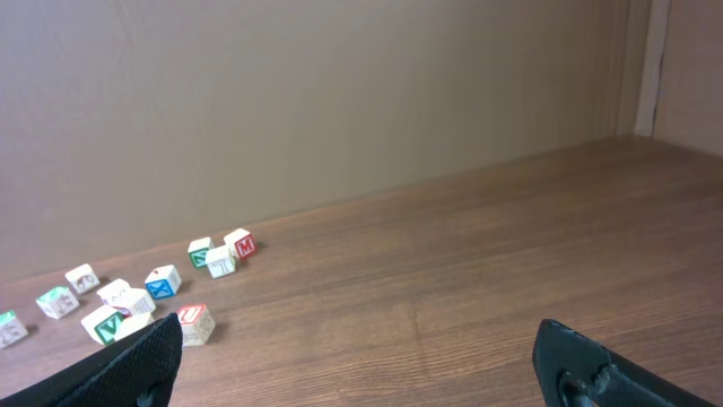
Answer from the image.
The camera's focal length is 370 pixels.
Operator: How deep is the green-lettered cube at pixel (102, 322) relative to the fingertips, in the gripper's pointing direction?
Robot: 246 mm
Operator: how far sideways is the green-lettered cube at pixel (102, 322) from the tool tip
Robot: left by 293 mm
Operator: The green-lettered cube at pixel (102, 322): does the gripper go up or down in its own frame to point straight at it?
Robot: down
